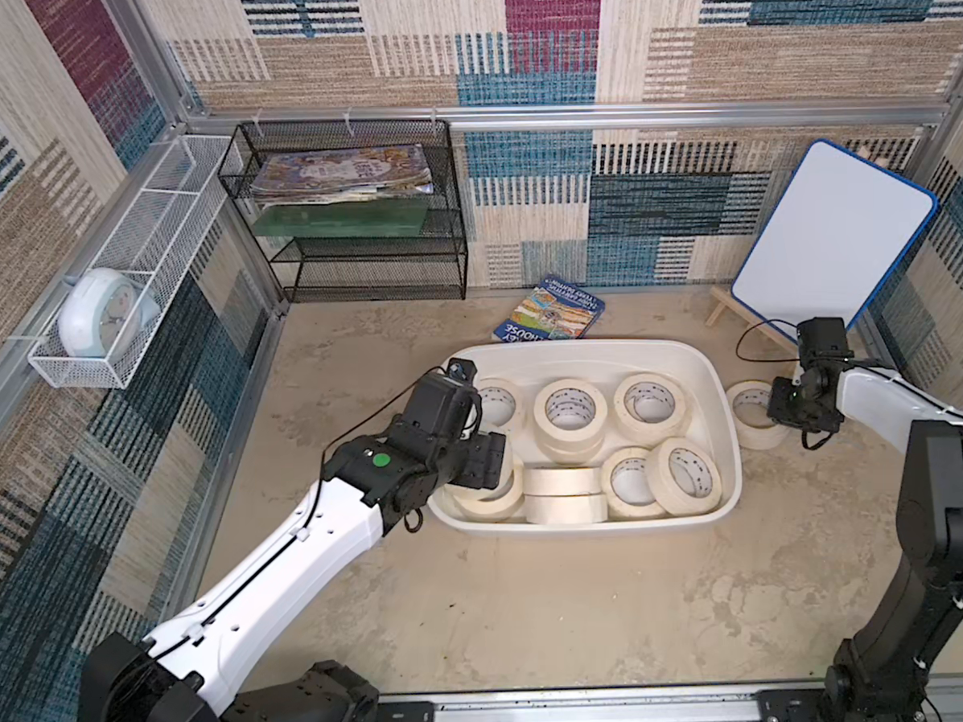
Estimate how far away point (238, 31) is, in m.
0.866
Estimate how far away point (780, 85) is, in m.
0.957
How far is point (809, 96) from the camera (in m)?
0.969
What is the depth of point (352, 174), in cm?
86.0
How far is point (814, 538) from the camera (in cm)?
90.9
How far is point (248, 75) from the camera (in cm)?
91.9
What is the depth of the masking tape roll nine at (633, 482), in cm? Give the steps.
Physical size ≈ 11.3 cm
Edges: (633, 447), (633, 518)
Size in pixels = 518 - 447 = 71 px
Focal length ≈ 610 px
Distance from the camera = focal length × physical size / size in pixels = 610 × 11.3 / 71 = 97.1 cm
